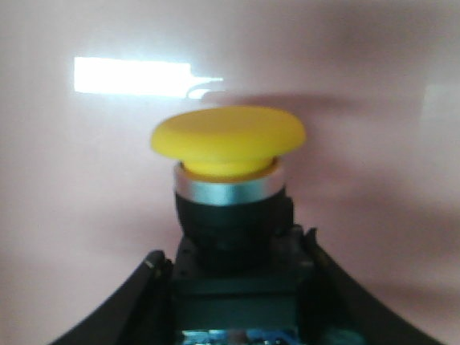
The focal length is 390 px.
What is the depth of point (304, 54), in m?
0.15
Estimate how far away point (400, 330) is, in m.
0.07
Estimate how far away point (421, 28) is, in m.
0.14
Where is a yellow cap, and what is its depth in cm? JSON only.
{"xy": [229, 143], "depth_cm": 8.9}
